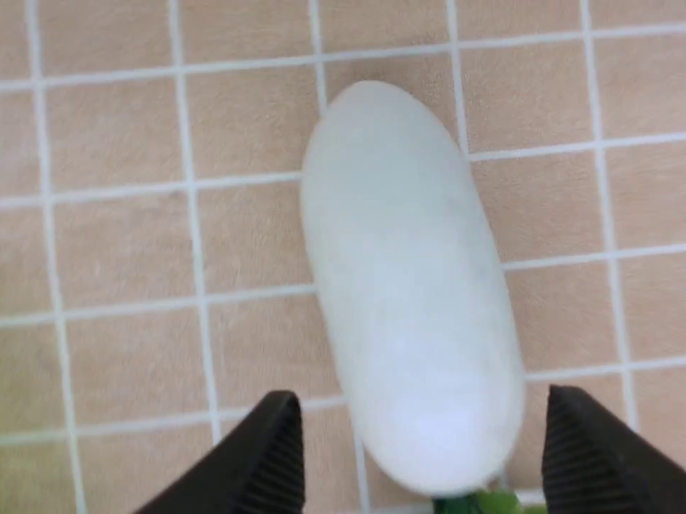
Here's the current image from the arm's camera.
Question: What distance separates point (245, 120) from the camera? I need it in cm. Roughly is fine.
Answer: 23

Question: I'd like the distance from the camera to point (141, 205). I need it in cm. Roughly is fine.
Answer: 23

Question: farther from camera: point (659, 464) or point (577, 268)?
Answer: point (577, 268)

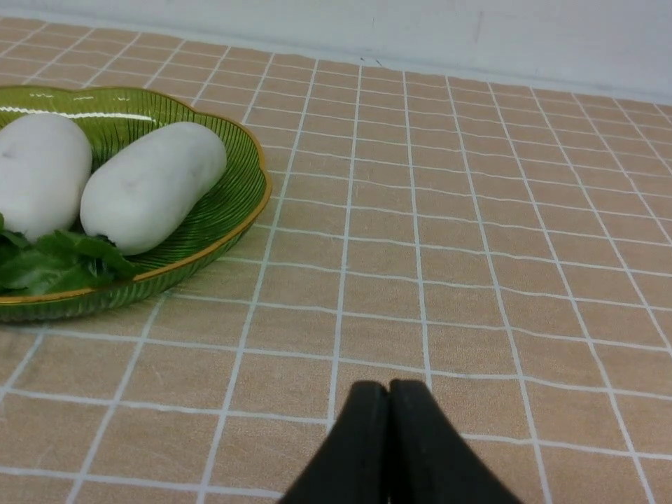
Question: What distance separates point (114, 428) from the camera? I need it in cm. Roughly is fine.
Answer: 27

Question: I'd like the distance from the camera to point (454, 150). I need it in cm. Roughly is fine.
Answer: 54

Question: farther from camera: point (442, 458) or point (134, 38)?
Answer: point (134, 38)

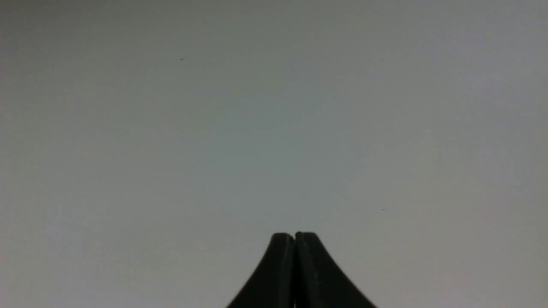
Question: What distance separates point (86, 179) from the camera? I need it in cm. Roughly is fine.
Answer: 35

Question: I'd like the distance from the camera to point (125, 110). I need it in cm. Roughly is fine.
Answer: 37

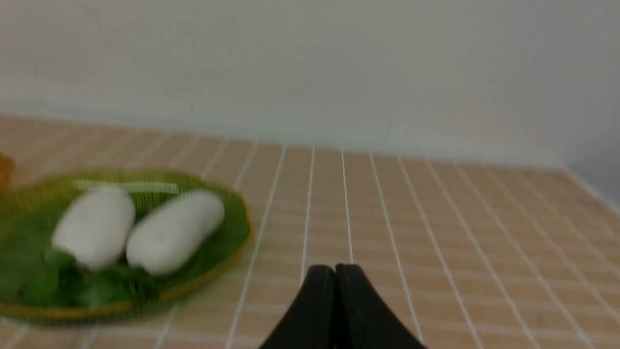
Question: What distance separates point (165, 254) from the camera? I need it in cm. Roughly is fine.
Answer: 30

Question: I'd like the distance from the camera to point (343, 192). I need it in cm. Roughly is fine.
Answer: 48

